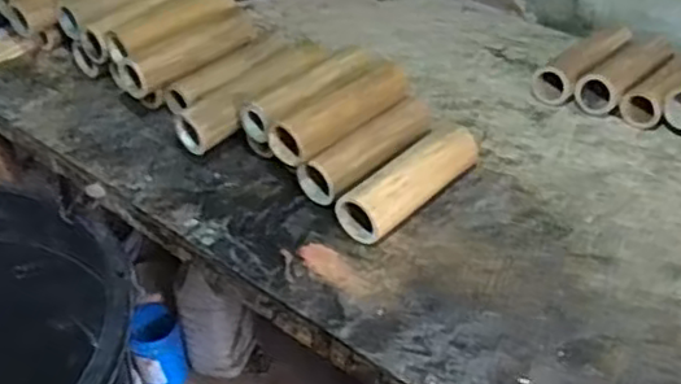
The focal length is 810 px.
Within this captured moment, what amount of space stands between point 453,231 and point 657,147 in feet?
0.99

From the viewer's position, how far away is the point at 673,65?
3.456 feet

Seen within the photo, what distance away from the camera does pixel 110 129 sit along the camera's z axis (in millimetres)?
1041

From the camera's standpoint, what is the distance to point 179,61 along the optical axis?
101.7cm

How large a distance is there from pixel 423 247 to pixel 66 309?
1.697 ft

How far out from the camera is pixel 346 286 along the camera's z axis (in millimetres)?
810

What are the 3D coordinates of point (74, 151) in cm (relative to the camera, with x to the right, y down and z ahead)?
(-32.8, -5.0, 100.1)

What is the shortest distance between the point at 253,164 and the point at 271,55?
0.17m

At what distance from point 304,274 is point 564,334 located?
261 mm

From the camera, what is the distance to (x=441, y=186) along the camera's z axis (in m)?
0.89

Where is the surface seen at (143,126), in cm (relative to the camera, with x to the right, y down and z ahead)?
(-25.3, -8.4, 104.2)

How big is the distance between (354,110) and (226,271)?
235 mm

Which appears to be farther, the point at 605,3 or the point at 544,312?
the point at 605,3

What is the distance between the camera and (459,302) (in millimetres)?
787

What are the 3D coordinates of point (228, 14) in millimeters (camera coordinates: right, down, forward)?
(-147, -233, 1069)

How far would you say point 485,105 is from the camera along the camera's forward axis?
1057 mm

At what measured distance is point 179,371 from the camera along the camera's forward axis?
1368 mm

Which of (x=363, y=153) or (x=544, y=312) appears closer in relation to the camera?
(x=544, y=312)

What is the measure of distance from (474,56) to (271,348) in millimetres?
609

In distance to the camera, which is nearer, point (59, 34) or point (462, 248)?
point (462, 248)

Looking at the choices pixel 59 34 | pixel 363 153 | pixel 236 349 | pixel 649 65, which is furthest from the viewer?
pixel 236 349

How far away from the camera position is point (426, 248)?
0.85 m

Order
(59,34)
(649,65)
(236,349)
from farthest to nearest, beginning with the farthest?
(236,349), (59,34), (649,65)
